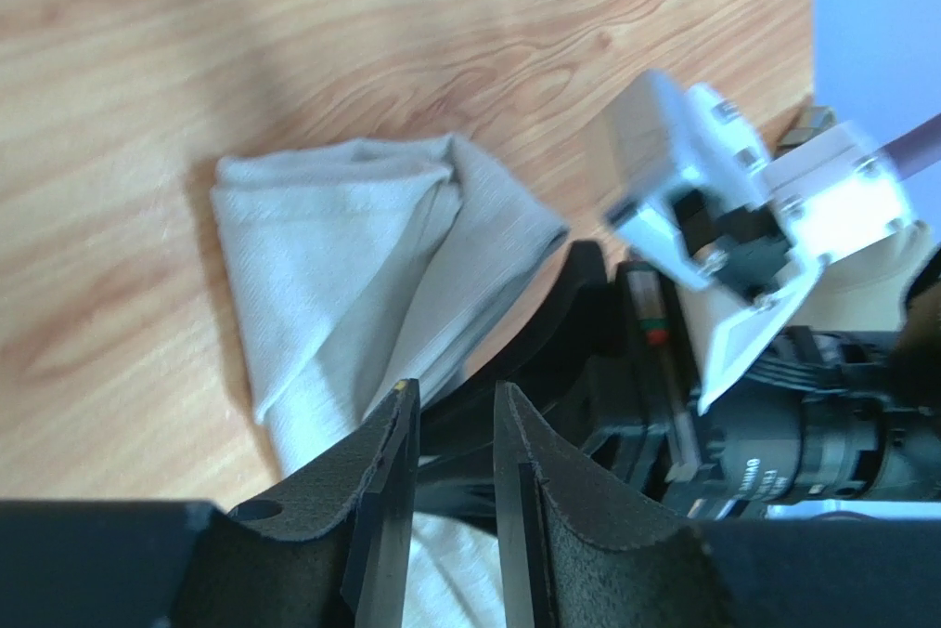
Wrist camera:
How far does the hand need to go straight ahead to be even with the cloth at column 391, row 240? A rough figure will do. 9 centimeters
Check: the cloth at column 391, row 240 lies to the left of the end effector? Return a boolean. true
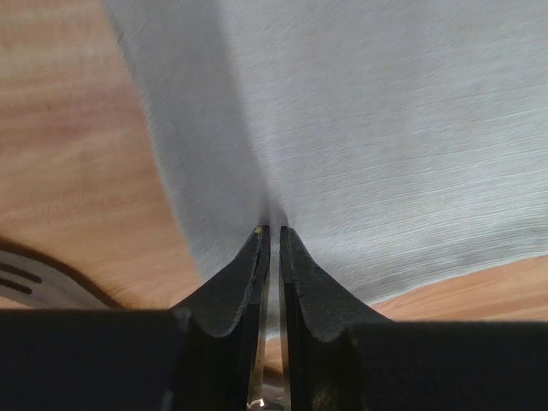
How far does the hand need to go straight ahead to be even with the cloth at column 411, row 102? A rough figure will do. 3 centimeters
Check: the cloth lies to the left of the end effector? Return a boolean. false
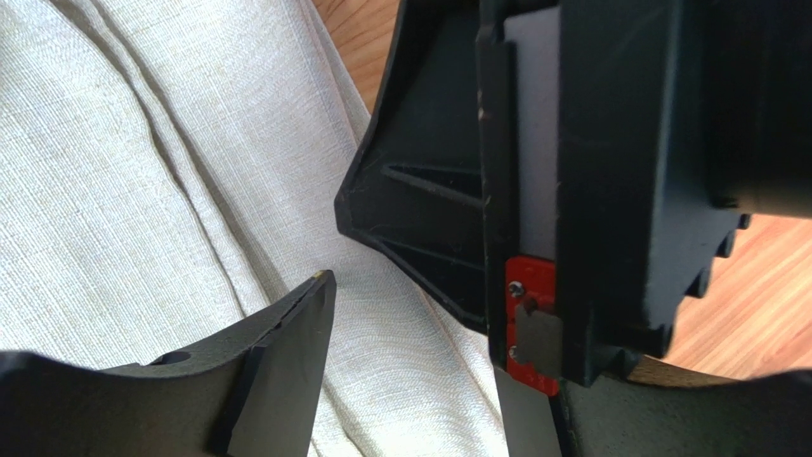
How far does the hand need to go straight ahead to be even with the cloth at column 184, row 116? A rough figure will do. 5 centimeters
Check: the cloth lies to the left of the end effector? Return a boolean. true
